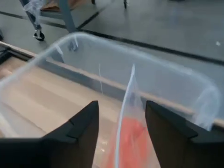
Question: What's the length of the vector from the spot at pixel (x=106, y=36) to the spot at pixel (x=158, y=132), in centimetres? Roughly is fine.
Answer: Close to 177 cm.

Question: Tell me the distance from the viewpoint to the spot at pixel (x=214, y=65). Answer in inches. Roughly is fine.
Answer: I'd say 50 in.

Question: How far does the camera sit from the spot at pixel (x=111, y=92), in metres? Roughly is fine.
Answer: The depth is 0.36 m.

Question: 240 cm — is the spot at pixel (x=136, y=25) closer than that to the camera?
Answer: yes

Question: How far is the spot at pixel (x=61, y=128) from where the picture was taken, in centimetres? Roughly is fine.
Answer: About 7 cm.

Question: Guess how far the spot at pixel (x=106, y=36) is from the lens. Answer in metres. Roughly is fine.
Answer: Around 1.75 m.

